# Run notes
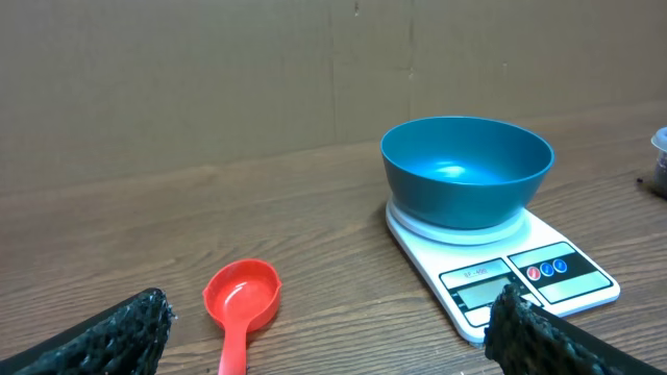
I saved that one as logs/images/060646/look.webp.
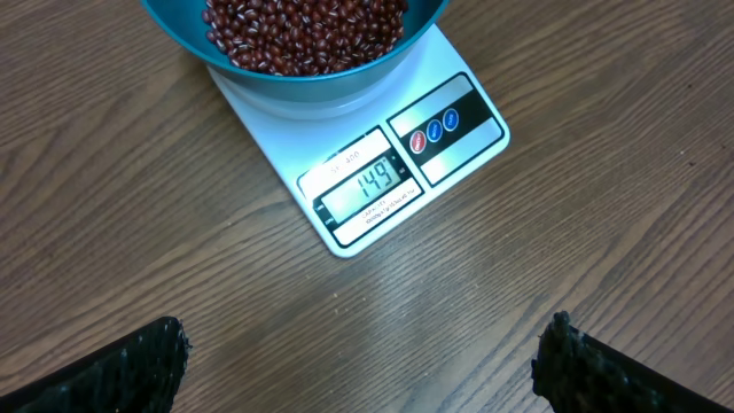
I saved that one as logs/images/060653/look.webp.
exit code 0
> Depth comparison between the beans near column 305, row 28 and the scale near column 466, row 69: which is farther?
The scale.
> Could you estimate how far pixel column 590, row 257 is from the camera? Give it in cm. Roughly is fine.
27 cm.
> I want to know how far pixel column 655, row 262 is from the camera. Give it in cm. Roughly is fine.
27 cm.
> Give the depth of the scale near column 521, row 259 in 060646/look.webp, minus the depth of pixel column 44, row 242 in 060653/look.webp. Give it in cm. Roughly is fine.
7 cm.
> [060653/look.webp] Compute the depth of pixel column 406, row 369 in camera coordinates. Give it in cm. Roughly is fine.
25 cm.
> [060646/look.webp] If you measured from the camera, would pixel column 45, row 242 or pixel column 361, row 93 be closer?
Pixel column 45, row 242.
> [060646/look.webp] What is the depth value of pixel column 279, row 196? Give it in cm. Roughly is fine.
48 cm.
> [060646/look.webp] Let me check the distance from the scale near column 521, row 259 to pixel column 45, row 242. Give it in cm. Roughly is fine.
55 cm.
